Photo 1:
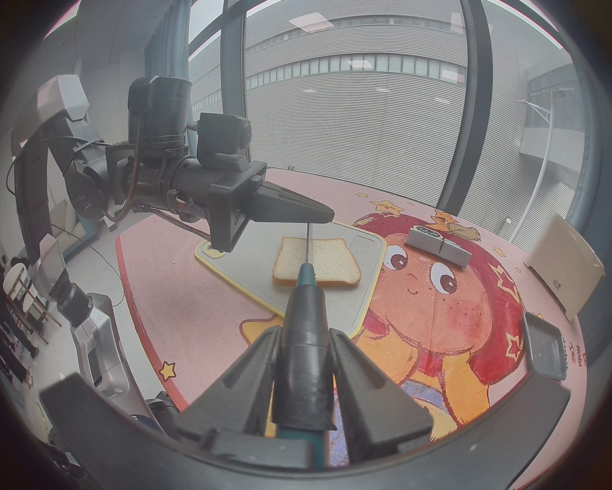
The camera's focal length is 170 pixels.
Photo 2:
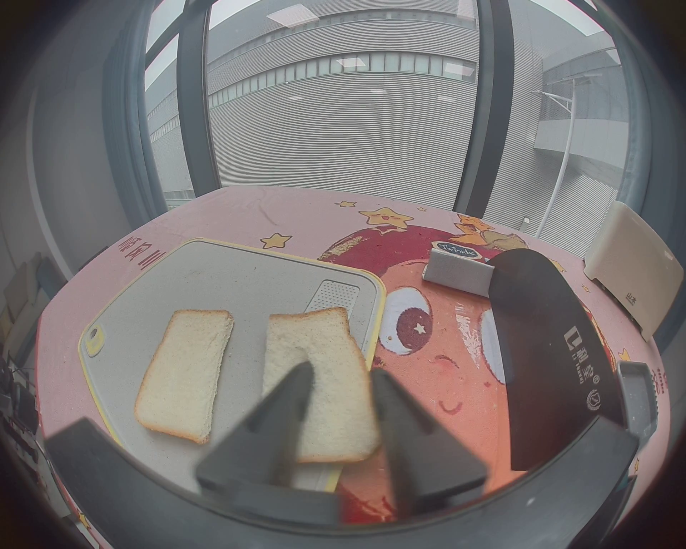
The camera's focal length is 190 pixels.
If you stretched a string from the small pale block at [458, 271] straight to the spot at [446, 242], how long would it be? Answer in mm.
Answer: approx. 96 millimeters
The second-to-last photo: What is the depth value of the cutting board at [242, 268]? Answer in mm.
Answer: approx. 209 millimeters
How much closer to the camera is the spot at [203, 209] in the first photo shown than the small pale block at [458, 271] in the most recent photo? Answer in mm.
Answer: 25 millimeters
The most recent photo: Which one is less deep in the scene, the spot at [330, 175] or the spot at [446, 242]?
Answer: the spot at [446, 242]
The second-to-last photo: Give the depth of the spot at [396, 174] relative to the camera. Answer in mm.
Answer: approx. 773 millimeters
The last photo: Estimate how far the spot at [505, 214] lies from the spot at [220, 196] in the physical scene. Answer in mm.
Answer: approx. 972 millimeters
